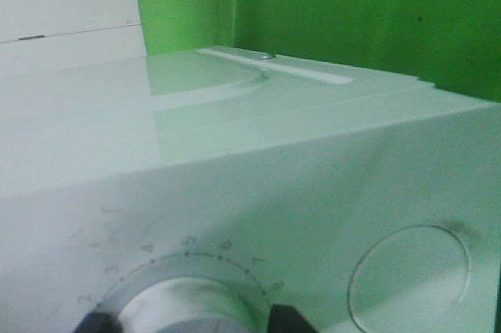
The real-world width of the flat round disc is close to 35 mm.
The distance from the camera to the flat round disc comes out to 133 mm.
